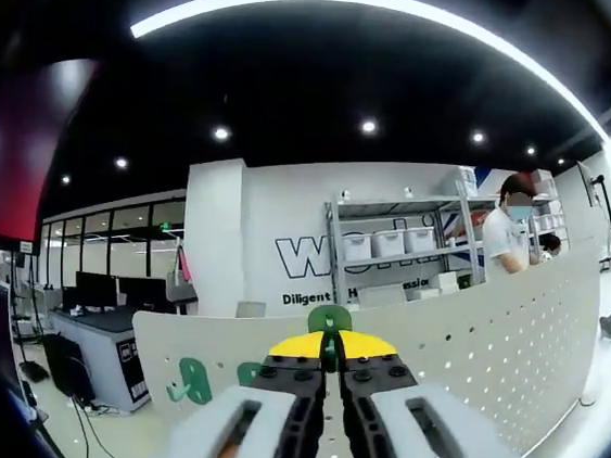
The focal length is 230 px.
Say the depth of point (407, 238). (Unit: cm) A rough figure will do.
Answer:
Roughly 207 cm from the viewpoint.
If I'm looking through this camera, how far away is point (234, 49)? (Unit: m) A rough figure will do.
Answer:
It's about 1.55 m away.
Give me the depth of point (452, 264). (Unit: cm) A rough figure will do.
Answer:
About 249 cm.
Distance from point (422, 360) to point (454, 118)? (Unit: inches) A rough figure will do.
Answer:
~131 in
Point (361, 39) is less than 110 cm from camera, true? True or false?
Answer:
False.
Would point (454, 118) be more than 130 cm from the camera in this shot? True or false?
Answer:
True.
